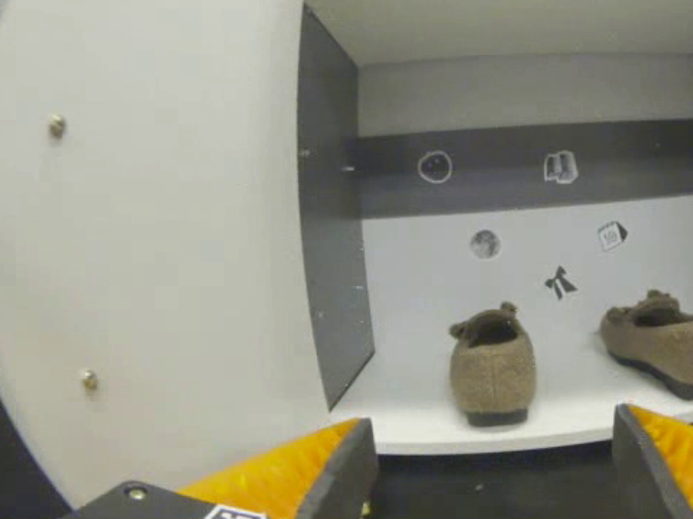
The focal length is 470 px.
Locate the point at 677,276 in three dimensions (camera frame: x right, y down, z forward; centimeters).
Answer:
(45.2, 4.6, 52.5)

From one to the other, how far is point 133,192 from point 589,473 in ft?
1.732

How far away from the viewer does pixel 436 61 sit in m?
0.575

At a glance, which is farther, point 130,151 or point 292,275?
point 292,275

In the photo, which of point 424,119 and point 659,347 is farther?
point 424,119

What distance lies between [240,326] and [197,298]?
0.170ft

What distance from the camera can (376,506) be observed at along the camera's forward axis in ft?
1.515

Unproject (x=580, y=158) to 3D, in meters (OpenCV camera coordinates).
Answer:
(0.307, -0.148, 0.539)

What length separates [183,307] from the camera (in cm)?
24.5

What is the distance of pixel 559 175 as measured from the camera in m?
0.552

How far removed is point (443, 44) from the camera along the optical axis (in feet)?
1.723

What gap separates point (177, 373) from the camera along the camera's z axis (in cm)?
23.4

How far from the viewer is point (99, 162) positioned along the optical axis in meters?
0.183

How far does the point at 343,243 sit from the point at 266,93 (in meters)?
0.253

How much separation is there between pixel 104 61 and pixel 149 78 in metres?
0.035

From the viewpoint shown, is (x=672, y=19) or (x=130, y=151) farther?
(x=672, y=19)

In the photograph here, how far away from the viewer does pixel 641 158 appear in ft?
1.691

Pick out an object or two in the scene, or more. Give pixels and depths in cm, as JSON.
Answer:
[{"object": "open shoe cabinet", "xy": [566, 421], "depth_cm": 37.2}]
